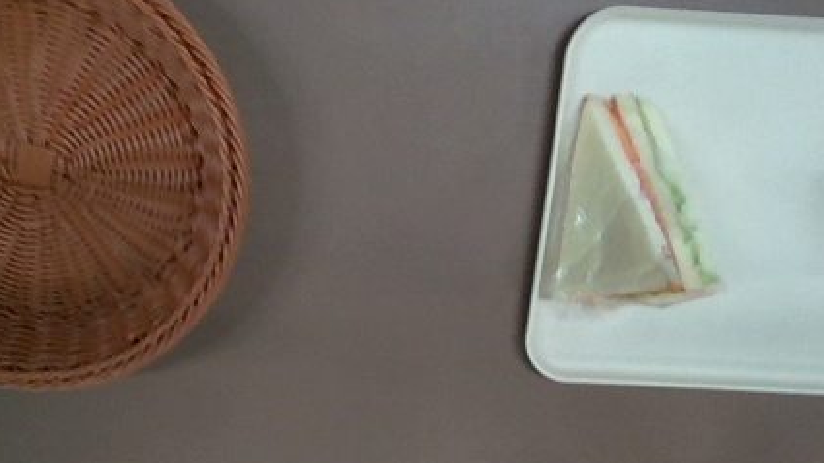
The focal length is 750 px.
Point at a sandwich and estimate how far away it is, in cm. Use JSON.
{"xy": [629, 204], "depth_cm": 53.1}
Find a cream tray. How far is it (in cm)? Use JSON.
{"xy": [803, 353], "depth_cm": 56.0}
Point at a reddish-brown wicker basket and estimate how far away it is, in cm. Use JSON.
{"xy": [20, 157], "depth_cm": 51.5}
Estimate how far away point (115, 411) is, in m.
0.580
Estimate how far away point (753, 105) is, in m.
0.513
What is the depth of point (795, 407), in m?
0.573
